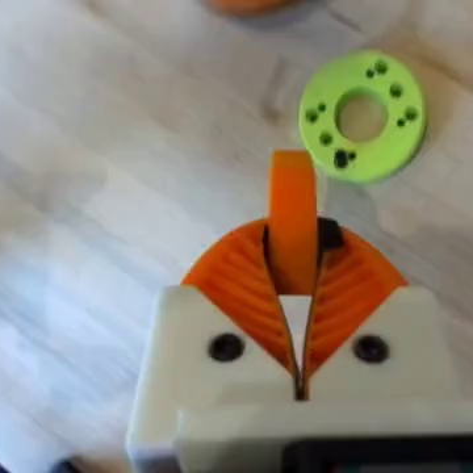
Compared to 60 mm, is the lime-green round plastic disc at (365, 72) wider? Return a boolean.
True
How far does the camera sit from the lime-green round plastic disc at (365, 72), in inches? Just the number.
13.9
